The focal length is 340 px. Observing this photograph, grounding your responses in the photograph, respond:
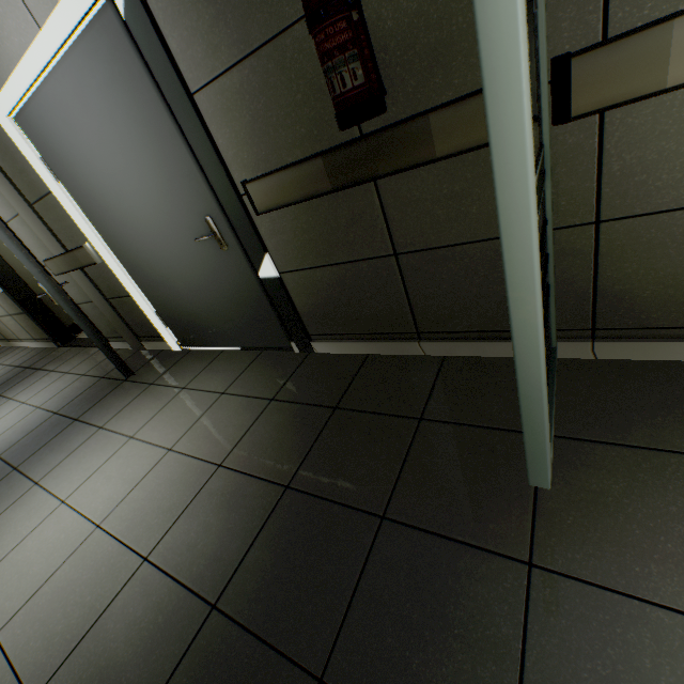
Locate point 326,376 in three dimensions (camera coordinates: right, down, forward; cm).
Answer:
(-10, 22, 220)

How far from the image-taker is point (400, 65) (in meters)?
1.24

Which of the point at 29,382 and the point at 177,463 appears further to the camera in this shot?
the point at 29,382

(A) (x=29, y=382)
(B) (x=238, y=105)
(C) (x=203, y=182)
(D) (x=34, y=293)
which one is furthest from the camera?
(D) (x=34, y=293)

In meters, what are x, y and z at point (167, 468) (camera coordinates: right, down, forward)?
(-1.03, 0.75, 2.02)

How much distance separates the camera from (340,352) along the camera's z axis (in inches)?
92.9

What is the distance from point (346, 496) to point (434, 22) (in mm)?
1761

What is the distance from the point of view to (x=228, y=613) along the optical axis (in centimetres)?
124

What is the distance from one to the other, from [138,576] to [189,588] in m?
0.31

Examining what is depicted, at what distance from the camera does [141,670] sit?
3.89 ft

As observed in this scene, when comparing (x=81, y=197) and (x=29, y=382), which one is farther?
(x=29, y=382)

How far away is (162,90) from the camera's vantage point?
171 centimetres

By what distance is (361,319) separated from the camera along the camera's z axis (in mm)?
2102

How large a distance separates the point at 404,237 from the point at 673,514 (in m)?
1.38

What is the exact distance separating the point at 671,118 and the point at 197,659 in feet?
7.50

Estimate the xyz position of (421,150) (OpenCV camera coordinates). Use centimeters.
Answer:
(31, -75, 134)

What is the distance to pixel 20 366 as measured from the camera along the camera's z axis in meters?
5.24

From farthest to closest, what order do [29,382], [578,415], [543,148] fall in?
[29,382], [578,415], [543,148]

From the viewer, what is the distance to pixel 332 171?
5.09 ft

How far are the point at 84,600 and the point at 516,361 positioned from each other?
2.01m

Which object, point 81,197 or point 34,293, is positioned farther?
point 34,293

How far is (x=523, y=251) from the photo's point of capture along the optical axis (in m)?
0.75

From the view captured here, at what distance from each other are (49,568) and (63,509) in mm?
418
